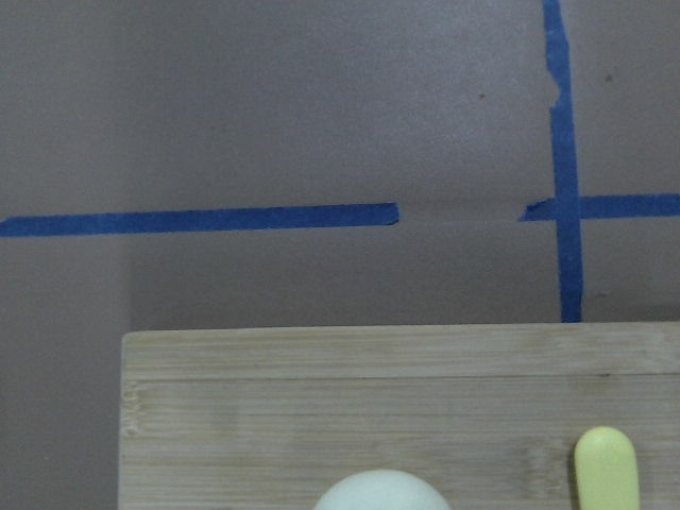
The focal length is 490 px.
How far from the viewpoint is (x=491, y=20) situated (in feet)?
0.726

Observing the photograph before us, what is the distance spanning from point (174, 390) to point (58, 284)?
0.079 m

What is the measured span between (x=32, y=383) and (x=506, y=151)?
23.6 centimetres

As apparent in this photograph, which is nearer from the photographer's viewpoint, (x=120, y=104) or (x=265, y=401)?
(x=265, y=401)

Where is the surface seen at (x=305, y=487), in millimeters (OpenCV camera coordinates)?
(-14, 92, 193)

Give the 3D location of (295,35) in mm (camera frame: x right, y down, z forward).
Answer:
(-21, -101, 228)

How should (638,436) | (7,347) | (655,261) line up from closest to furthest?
(638,436) < (655,261) < (7,347)

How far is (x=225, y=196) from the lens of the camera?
223 mm

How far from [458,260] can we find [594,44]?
0.372 ft

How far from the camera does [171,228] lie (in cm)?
22.4

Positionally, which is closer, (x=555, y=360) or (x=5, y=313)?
(x=555, y=360)

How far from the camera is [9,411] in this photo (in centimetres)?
22.2

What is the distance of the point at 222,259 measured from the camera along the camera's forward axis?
0.724ft

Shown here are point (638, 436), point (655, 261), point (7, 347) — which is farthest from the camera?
point (7, 347)

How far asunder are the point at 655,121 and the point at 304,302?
0.170 m

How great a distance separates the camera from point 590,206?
0.210 m

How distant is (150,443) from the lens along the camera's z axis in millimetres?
200

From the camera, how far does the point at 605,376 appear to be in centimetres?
18.7

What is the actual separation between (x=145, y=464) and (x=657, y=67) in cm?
27.4

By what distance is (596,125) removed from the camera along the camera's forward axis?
213 millimetres

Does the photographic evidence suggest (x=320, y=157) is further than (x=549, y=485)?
Yes

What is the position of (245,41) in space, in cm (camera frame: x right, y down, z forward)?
(-4.5, -9.9, 23.0)

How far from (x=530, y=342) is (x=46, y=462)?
0.216 metres
